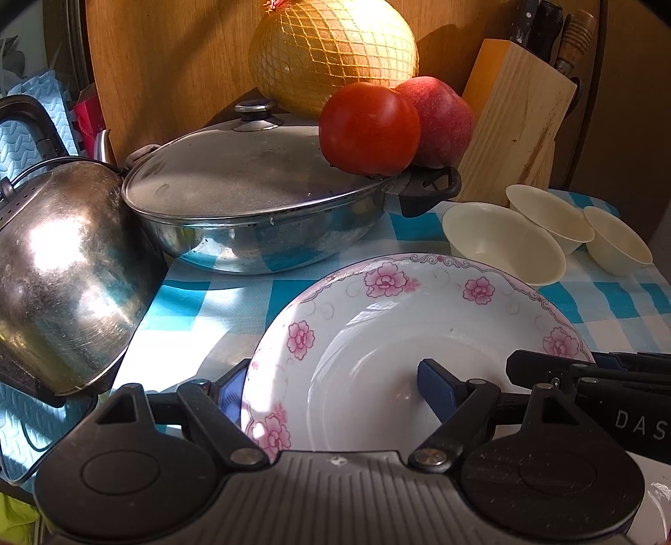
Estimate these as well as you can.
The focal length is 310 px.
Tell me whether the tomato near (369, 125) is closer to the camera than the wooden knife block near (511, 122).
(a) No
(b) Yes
b

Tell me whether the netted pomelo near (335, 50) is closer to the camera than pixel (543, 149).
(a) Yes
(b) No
a

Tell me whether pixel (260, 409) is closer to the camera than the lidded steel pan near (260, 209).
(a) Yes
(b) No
a

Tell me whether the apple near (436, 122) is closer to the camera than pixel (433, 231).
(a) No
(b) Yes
b

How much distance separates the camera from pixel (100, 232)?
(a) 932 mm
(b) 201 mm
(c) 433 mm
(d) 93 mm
b

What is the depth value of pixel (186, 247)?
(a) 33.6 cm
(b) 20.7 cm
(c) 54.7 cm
b

